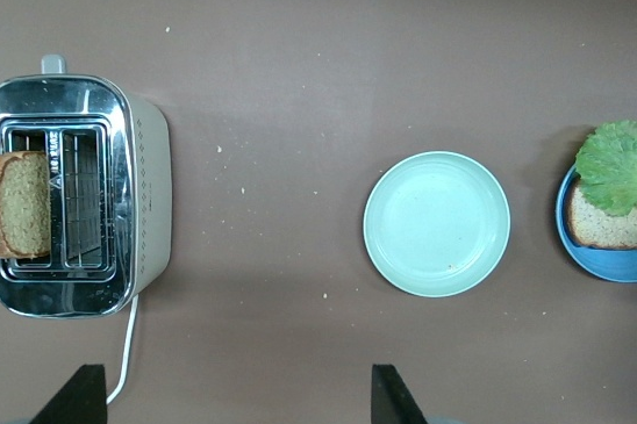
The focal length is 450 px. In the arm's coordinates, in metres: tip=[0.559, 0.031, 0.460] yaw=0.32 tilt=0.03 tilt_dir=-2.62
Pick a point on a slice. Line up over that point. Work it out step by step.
Slice: pixel (15, 205)
Where the gripper would land: (272, 216)
Offset right in the picture ~ -0.239 m
Offset up in the picture ~ 0.041 m
Picture right, in the arm's axes = (cos(yaw), sin(yaw)) = (cos(0.32), sin(0.32)) = (0.949, 0.315)
Picture up, in the arm's axes = (-sin(yaw), cos(yaw)) = (-0.315, 0.949)
Move = offset right * picture right + offset up * picture up = -0.239 * (0.949, 0.315) + 0.041 * (-0.315, 0.949) = (-0.240, -0.036) m
Target = tip + move = (0.559, 0.031) + (-0.240, -0.036) = (0.319, -0.005) m
Distance to move = sqrt((-0.240)**2 + (-0.036)**2) = 0.243 m
Lined up to begin with (within 0.02 m)? 0.243 >= 0.02, so no
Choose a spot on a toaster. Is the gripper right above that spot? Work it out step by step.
Toaster: pixel (104, 139)
Where the gripper would land: (272, 216)
Offset right in the picture ~ -0.160 m
Offset up in the picture ~ 0.102 m
Picture right, in the arm's axes = (cos(yaw), sin(yaw)) = (cos(0.32), sin(0.32)) = (0.949, 0.315)
Picture up, in the arm's axes = (-sin(yaw), cos(yaw)) = (-0.315, 0.949)
Move = offset right * picture right + offset up * picture up = -0.160 * (0.949, 0.315) + 0.102 * (-0.315, 0.949) = (-0.184, 0.046) m
Target = tip + move = (0.559, 0.031) + (-0.184, 0.046) = (0.375, 0.077) m
Distance to move = sqrt((-0.184)**2 + 0.046**2) = 0.190 m
Lined up (within 0.02 m)? 0.190 >= 0.02, so no
